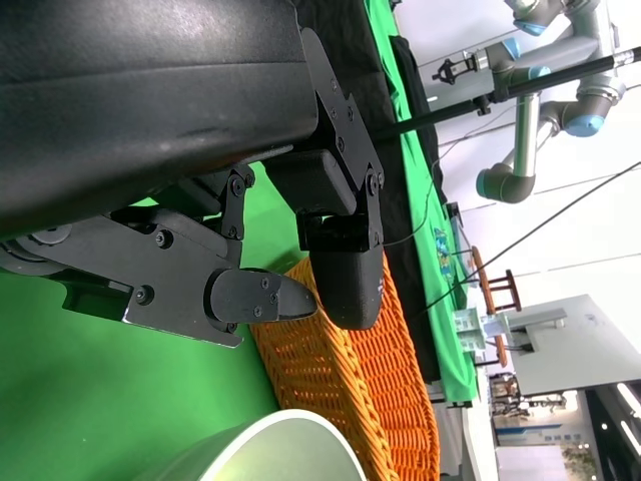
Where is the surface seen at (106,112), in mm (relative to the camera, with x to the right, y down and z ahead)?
(-33, -19, 58)

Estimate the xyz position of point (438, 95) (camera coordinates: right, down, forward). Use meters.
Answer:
(0.416, -0.544, 1.468)

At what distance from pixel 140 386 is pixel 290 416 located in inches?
3.92

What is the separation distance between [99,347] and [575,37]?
65.94 inches

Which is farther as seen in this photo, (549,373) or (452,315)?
(549,373)

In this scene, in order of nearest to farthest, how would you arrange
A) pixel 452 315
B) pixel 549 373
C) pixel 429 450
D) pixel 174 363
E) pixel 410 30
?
pixel 174 363 < pixel 429 450 < pixel 452 315 < pixel 549 373 < pixel 410 30

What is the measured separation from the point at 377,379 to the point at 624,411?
203.29 inches

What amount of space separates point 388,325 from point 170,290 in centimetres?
37.2

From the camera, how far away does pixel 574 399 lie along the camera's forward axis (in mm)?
4280

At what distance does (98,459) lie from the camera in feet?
0.60

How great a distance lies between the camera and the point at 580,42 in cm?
133.3

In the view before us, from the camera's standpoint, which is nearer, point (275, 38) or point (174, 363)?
point (275, 38)

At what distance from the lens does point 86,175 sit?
59 millimetres

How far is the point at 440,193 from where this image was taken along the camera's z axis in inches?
51.87

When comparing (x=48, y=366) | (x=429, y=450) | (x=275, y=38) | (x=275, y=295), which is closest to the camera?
(x=275, y=38)

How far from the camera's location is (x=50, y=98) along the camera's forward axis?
2.07 inches

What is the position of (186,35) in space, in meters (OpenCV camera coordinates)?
(-0.025, -0.036, 0.069)

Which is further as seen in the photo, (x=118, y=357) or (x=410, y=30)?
(x=410, y=30)

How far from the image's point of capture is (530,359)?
49.83 inches

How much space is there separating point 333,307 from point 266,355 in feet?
0.53

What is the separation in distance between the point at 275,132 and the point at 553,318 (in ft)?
4.99

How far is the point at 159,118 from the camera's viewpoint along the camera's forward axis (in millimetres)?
66

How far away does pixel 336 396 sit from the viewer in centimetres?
28.0
